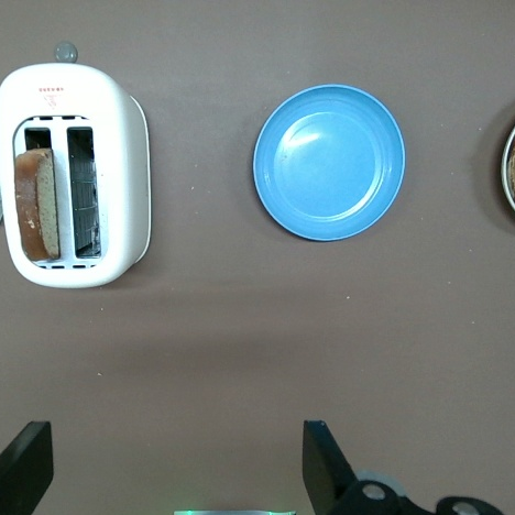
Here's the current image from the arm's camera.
**If the left half of the photo were blacked out, could you still see the white toaster?**
no

**Which way should the wrist camera pan, left or right, to bring the white toaster to the middle of the image?**
left

